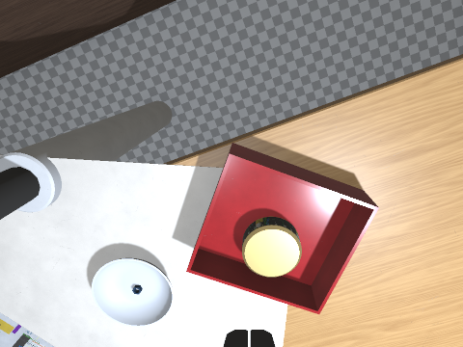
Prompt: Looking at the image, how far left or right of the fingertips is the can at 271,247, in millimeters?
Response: right by 35 millimeters

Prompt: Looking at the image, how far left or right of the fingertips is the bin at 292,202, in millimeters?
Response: right by 66 millimeters

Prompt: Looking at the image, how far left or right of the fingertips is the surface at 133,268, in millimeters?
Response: left by 179 millimeters

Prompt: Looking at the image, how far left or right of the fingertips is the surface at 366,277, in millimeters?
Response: right by 188 millimeters

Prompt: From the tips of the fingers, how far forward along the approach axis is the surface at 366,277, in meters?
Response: approx. 0.329 meters

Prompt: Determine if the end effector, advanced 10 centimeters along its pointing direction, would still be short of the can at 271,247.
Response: yes

